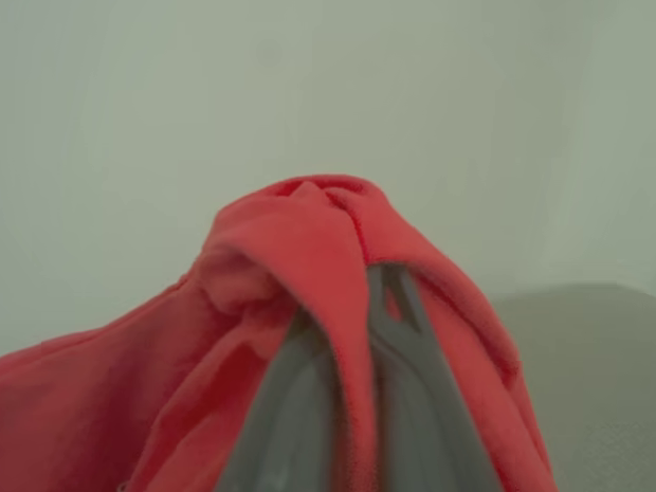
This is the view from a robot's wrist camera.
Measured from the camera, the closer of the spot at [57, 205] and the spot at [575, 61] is the spot at [57, 205].
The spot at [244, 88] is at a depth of 15.5 in.
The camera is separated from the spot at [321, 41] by 15.8 in.
